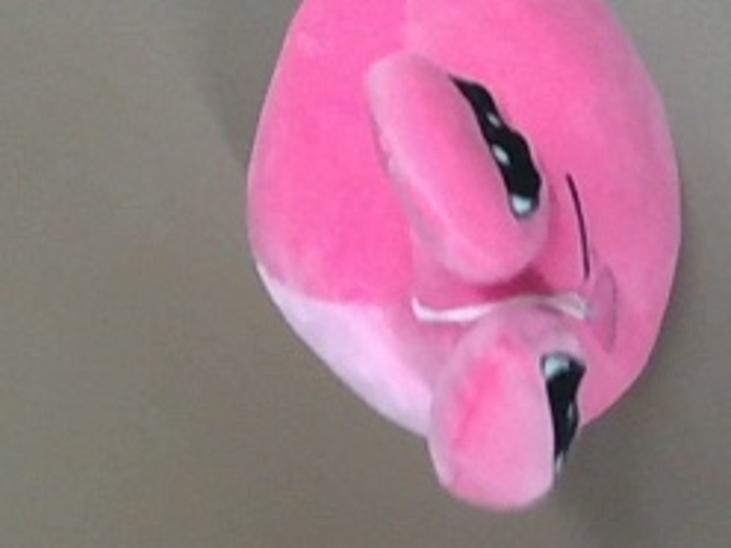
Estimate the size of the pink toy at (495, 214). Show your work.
True span ≈ 16.3 cm
Opposite edges: (298, 9), (641, 366)
Span in the image = sqrt((641 - 298)^2 + (366 - 9)^2) = 495 px
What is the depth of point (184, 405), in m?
0.498
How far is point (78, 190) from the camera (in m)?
0.479
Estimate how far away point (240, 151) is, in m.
0.464
